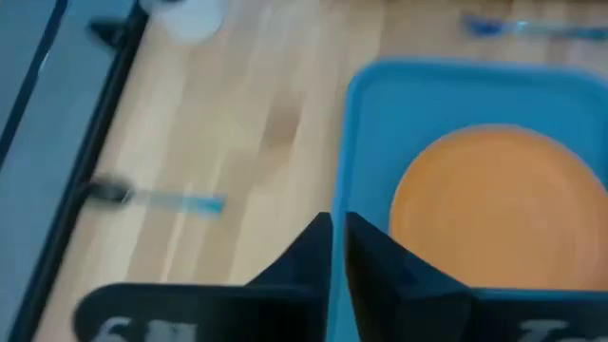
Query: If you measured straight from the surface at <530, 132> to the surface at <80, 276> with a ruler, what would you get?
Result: 65.5 cm.
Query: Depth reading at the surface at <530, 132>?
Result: 41.5 cm.
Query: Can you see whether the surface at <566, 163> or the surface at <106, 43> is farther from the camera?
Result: The surface at <106, 43>.
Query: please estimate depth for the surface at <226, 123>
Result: 46.4 cm.
